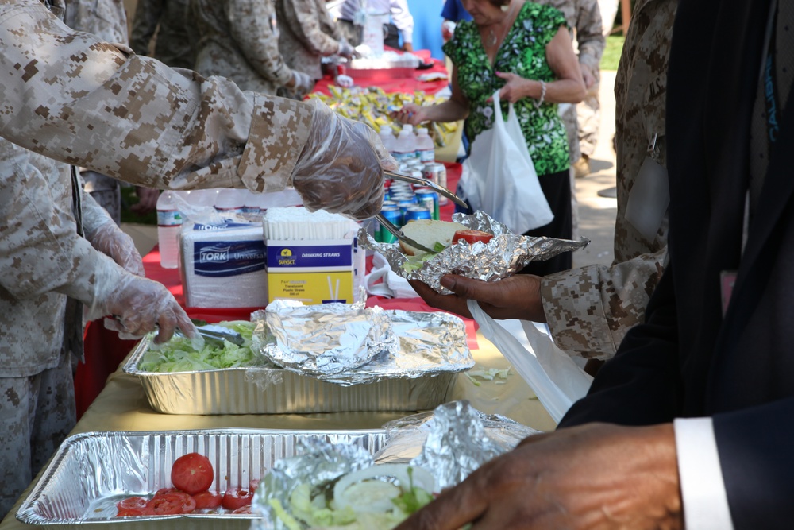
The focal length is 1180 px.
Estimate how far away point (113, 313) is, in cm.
176.8
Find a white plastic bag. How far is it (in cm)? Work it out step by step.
Pixel: (504, 176)
Edges: (495, 92), (522, 232)
Size in pixels = sqrt((522 - 495)^2 + (232 - 92)^2) = 143 px
Physical size ≈ 32.4 cm
Depth = focal length * physical size / size in pixels = 1180 * 32.4 / 143 = 267.4 cm
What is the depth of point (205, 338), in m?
1.809
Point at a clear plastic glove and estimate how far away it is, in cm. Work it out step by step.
Pixel: (341, 166)
Edges: (320, 101), (358, 218)
Size in pixels = sqrt((358 - 320)^2 + (218 - 101)^2) = 123 px
Physical size ≈ 16.5 cm
Depth = focal length * physical size / size in pixels = 1180 * 16.5 / 123 = 158.3 cm
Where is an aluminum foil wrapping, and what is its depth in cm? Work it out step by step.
Pixel: (476, 254)
Edges: (364, 248), (588, 243)
Size in pixels = sqrt((588 - 364)^2 + (248 - 243)^2) = 224 px
Physical size ≈ 31.1 cm
Depth = focal length * physical size / size in pixels = 1180 * 31.1 / 224 = 163.8 cm
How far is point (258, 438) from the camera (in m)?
1.557
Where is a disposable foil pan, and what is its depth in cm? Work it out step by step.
Pixel: (282, 392)
Edges: (122, 369), (446, 397)
Size in pixels = sqrt((446 - 122)^2 + (397 - 369)^2) = 325 px
Physical size ≈ 47.0 cm
Depth = focal length * physical size / size in pixels = 1180 * 47.0 / 325 = 170.6 cm
